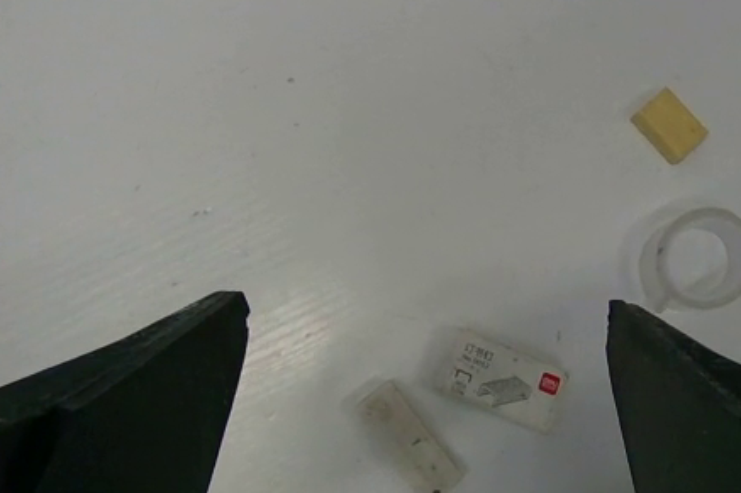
Give the horizontal offset in the image from the fingertips to the white eraser at (489,375). Tell me briefly. Answer: Estimate: 0.02 meters to the right.
Report the distance the white eraser at (489,375) lies ahead of the fingertips along the gripper's heading. Tell me briefly. Answer: Something like 0.06 meters.
